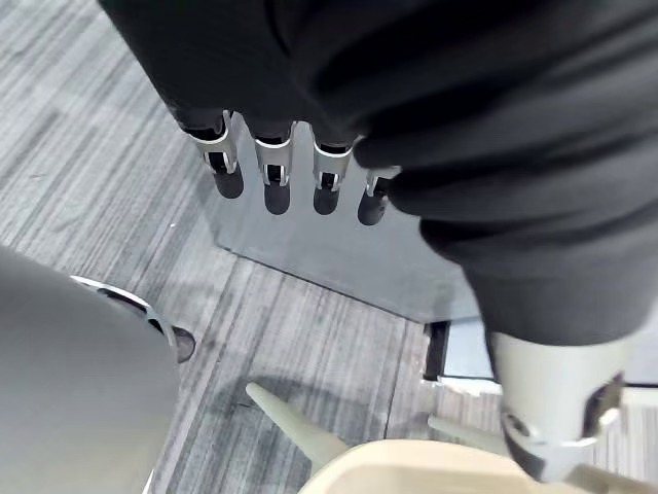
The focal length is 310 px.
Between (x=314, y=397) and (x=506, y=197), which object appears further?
(x=314, y=397)

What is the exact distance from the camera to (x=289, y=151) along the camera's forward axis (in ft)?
0.49

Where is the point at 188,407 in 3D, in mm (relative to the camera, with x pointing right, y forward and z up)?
(-263, 545, -265)

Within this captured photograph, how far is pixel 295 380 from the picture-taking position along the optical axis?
62.2 cm

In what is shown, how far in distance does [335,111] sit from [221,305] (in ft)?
1.96

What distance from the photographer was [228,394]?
0.57 m

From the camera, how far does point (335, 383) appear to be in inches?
25.65

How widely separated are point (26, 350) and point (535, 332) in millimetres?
185

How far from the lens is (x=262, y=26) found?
0.197ft

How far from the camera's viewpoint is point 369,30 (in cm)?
5.2

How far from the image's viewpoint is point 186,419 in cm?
54.0

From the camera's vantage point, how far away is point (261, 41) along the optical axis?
0.06 m

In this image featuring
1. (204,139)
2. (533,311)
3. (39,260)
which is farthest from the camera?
(39,260)

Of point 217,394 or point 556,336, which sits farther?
point 217,394

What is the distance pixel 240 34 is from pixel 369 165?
0.132ft

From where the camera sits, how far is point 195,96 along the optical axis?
89 mm

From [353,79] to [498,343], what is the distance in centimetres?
9.4

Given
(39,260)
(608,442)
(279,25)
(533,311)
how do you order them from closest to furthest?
(279,25), (533,311), (39,260), (608,442)

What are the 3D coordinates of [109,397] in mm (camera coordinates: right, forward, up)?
(-117, 157, -72)

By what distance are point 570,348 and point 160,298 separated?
622mm

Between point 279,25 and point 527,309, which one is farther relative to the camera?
point 527,309

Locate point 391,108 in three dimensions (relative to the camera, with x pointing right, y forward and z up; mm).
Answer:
(11, 63, 30)

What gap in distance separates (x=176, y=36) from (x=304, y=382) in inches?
25.09
